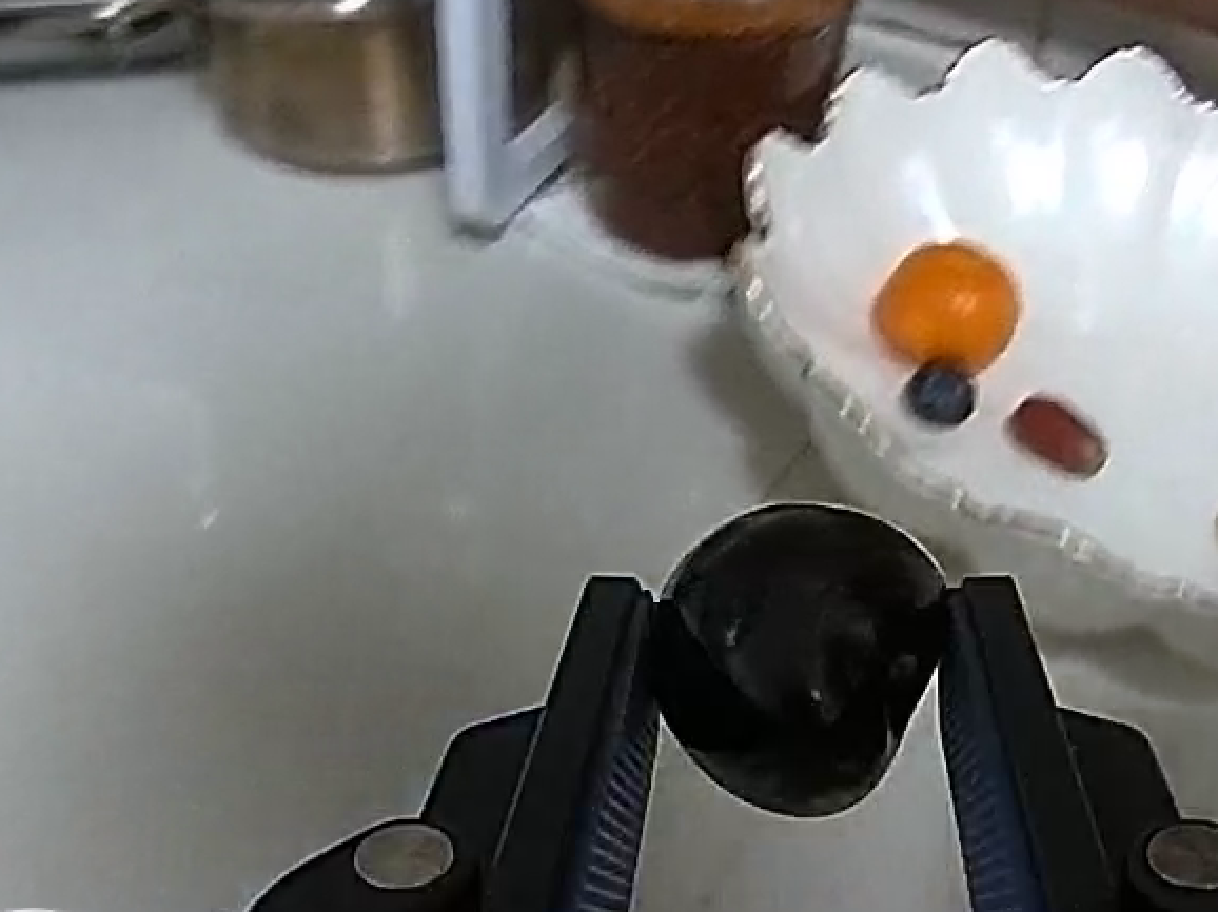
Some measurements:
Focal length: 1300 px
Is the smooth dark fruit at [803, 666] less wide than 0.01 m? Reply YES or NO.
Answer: NO
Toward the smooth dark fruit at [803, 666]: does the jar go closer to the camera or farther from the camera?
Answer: closer
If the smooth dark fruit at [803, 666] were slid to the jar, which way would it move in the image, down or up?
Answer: up
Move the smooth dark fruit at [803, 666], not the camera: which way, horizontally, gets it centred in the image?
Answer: left
